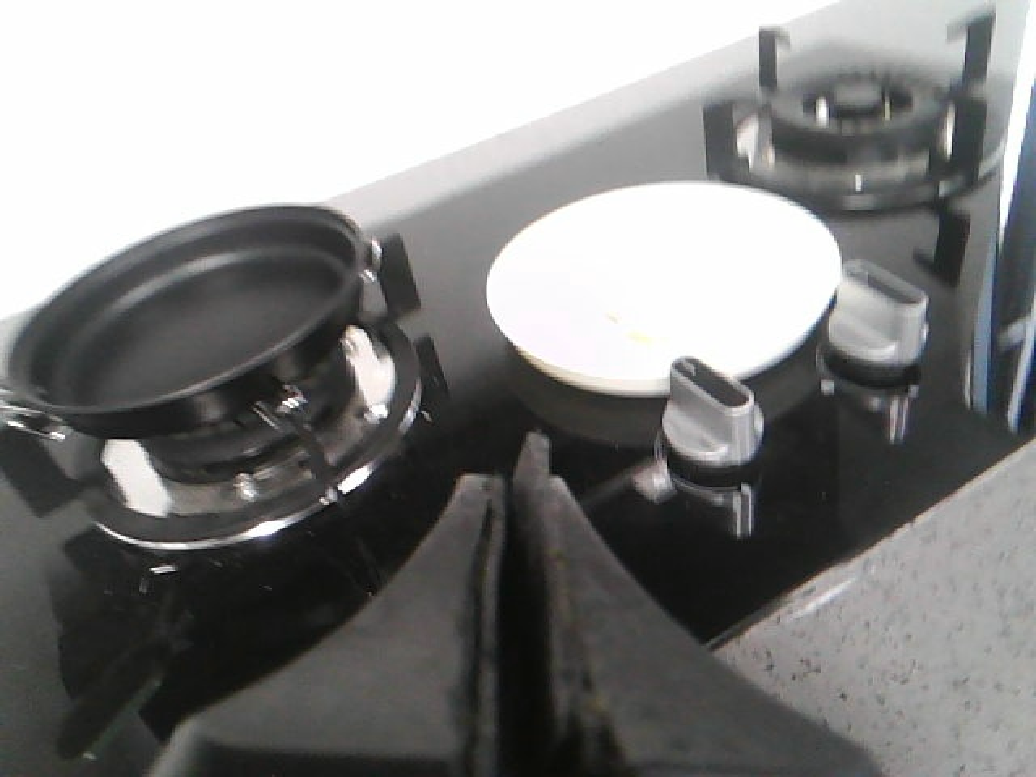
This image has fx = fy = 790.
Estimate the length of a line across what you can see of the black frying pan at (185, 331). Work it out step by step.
Actual span ≈ 15.1 cm
Opposite edges: (32, 406), (362, 241)
Apparent span = sqrt((362 - 32)^2 + (406 - 241)^2) = 369 px
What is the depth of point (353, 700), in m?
0.060
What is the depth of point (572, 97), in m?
0.740
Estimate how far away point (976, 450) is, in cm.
32.2
